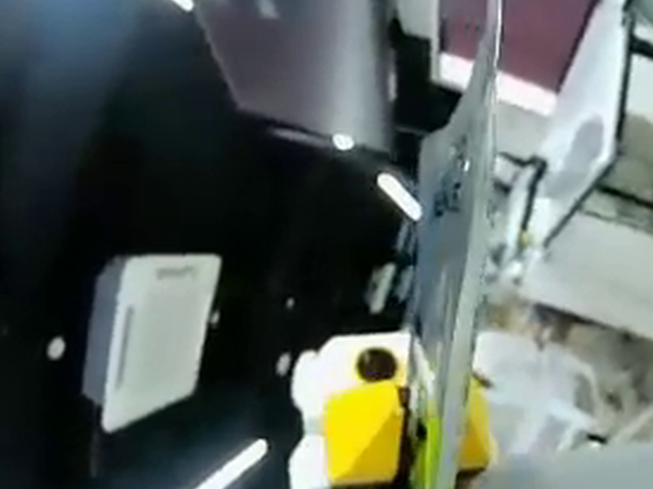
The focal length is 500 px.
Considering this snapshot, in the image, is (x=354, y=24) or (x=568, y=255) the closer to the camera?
(x=354, y=24)

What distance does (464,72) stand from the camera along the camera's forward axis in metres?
0.804

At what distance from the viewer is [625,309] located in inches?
58.91

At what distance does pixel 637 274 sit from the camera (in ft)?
4.861

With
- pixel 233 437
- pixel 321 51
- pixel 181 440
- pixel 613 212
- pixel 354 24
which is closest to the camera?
pixel 354 24

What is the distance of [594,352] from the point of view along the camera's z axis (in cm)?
193.2

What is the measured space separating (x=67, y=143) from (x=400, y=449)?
2.298 meters

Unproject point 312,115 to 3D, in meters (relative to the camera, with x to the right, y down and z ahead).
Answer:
(-0.032, -0.254, 0.967)

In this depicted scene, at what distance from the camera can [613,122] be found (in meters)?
0.445

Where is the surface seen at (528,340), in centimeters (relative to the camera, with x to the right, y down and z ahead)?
(81.4, 38.3, 189.3)

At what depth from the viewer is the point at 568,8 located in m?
0.544

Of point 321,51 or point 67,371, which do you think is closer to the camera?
point 321,51

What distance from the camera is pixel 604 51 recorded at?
0.512m

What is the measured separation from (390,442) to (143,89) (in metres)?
2.503

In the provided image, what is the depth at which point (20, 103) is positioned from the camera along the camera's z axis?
1.738 metres

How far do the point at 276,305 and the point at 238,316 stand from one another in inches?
17.85

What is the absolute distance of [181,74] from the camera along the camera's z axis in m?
2.472

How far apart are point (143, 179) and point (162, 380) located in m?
1.124

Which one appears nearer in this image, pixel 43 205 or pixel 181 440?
pixel 43 205

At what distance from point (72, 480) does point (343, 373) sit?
119.80 inches

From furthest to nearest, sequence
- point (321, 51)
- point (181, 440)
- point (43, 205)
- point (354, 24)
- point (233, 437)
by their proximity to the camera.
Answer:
point (233, 437)
point (181, 440)
point (43, 205)
point (321, 51)
point (354, 24)

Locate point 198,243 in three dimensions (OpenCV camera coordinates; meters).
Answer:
(-0.793, -0.020, 3.046)

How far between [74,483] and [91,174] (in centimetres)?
179.4
